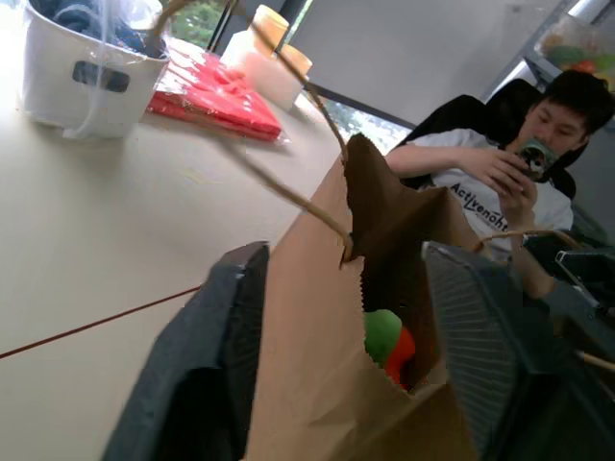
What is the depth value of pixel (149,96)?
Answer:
339 mm
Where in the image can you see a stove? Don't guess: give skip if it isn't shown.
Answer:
skip
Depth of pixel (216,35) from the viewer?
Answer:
1063 mm
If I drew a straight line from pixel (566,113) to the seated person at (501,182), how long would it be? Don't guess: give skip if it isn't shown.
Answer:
391 mm
